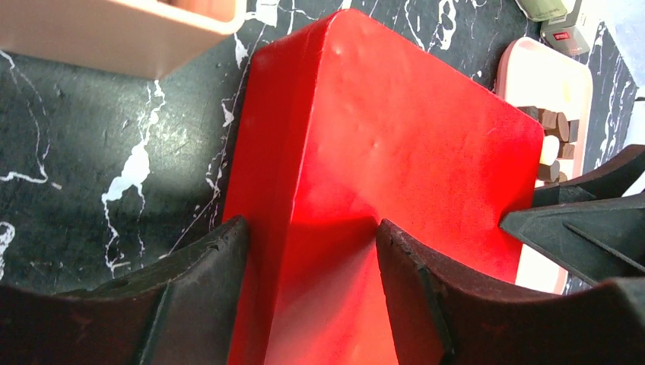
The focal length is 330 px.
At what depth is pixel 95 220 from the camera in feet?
0.466

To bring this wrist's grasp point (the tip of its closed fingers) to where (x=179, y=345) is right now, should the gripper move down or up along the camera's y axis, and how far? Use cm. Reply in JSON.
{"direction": "down", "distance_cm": 1.8}

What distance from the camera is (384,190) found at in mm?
147

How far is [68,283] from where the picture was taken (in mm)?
139

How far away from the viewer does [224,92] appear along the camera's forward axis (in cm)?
16.7

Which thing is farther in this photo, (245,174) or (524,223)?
(524,223)

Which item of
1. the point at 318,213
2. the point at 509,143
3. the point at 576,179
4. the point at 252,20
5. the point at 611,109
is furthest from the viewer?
the point at 611,109

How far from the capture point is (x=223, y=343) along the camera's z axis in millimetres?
107

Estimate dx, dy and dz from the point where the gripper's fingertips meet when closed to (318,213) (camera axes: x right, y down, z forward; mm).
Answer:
(3, -7, -22)

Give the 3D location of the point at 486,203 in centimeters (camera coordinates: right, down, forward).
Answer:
(10.3, 1.1, 19.8)

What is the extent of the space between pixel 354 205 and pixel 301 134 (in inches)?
1.51

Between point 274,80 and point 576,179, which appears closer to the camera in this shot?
point 274,80

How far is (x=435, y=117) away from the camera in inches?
6.35

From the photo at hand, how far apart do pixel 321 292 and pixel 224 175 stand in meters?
0.080

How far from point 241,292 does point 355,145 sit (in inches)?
3.07

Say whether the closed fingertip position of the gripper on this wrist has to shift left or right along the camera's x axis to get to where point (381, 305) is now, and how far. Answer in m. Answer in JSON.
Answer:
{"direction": "right", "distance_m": 0.033}

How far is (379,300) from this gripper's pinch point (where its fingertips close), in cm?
4.9

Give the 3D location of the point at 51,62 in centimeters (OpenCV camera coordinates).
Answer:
(-10.4, -4.8, 12.7)

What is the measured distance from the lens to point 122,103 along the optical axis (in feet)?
0.467

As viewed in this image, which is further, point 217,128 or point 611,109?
point 611,109

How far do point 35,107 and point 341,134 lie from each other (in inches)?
4.70

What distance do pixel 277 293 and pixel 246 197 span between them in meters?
0.048

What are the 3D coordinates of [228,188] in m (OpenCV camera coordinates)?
(-0.045, 0.001, 0.168)

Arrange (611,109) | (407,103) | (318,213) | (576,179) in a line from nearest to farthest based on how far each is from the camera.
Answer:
(318,213) < (407,103) < (576,179) < (611,109)

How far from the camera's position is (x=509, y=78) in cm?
30.7

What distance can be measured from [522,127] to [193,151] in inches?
7.99

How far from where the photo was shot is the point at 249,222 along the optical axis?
0.144 metres
